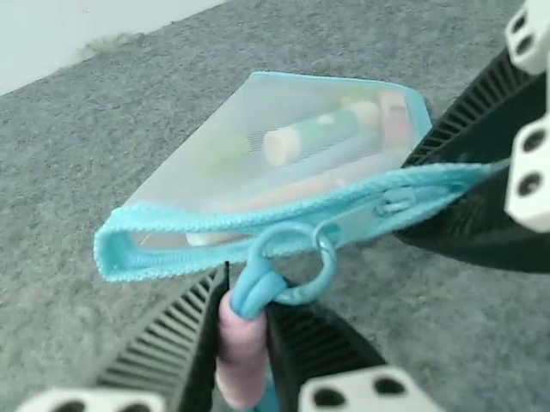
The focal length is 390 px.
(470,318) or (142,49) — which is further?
(142,49)

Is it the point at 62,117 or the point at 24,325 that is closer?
the point at 24,325

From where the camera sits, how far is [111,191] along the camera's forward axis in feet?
0.834

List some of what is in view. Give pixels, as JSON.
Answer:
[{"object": "knotted blue cord", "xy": [259, 287]}]

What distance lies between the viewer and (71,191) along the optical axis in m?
0.261

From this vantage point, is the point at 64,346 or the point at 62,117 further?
the point at 62,117

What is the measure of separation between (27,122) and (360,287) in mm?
296

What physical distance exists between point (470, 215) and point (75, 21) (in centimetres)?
36.7

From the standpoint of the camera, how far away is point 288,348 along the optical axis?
0.296 ft

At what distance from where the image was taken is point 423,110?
0.775 ft

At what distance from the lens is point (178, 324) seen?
0.097 meters

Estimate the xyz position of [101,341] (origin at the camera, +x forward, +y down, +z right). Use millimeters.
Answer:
(195, 68, -86)

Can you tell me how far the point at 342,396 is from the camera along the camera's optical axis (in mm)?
72

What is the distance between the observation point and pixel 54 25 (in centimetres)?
34.0

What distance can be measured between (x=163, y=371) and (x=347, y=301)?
118 mm

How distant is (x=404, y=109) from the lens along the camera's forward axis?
0.238 m

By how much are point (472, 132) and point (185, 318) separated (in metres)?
0.115

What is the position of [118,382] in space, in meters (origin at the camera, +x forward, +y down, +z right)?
(0.077, 0.035, -0.031)
